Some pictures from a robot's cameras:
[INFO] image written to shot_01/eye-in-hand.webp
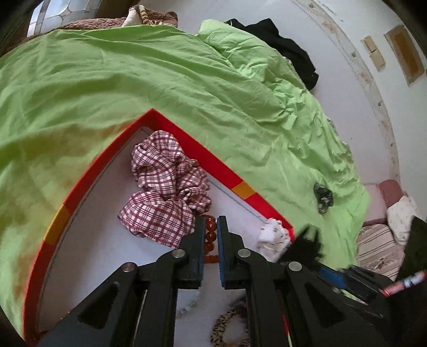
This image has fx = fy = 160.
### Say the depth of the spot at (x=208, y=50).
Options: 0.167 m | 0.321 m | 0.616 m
0.321 m

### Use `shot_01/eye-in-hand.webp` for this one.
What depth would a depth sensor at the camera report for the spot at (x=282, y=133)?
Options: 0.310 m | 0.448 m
0.448 m

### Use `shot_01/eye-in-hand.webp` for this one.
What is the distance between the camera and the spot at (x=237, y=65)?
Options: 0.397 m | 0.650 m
0.397 m

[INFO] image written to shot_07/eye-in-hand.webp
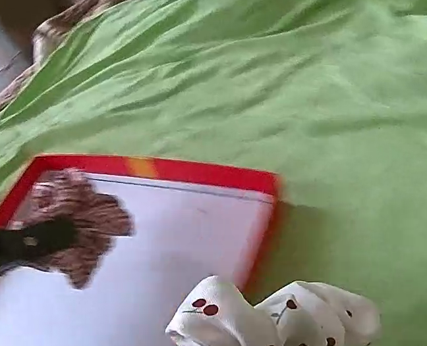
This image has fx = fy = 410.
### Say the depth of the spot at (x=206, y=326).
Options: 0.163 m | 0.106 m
0.106 m

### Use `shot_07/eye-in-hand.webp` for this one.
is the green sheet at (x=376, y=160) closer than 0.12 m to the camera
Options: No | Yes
No

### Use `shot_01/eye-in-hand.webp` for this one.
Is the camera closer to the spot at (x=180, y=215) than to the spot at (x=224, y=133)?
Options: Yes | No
Yes

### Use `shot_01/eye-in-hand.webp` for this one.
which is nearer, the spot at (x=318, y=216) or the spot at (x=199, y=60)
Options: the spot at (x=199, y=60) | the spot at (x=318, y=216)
the spot at (x=199, y=60)

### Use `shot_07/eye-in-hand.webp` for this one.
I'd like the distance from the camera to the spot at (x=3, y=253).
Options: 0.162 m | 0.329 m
0.162 m

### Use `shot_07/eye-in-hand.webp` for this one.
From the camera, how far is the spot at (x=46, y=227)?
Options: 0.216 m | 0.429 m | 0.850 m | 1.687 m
0.216 m

